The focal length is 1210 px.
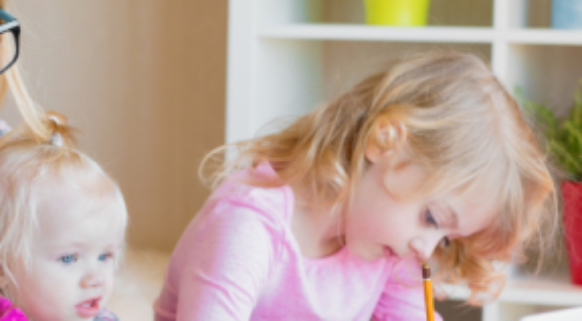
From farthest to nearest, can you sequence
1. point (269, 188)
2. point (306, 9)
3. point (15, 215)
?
point (306, 9) > point (269, 188) > point (15, 215)

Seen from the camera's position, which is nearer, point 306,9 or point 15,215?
point 15,215

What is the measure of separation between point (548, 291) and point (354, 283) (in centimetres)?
66

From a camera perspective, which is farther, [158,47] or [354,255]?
[158,47]

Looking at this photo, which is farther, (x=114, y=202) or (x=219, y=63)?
(x=219, y=63)

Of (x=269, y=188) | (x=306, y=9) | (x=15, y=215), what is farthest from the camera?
(x=306, y=9)

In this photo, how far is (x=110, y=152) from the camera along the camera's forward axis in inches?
101

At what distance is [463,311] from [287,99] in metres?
0.53

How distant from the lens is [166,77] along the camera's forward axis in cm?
253

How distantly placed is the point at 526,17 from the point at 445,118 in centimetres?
92

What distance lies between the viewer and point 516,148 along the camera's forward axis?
60.1 inches

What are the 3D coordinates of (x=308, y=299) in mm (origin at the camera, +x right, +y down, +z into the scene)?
(21, 174, 1509)

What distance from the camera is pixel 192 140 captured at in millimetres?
2539

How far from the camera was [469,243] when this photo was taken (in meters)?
1.64

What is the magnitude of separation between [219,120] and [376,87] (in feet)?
3.36

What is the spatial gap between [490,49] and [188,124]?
0.63 m

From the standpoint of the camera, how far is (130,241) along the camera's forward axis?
2.61 meters

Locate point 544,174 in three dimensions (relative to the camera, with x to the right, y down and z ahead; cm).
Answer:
(32, 2, 156)

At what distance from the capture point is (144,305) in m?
2.36

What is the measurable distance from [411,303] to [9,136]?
1.99ft

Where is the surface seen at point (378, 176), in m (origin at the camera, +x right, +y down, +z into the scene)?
(0.11, 0.02, 1.50)

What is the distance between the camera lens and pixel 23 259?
49.0 inches

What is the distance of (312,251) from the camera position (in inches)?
60.6
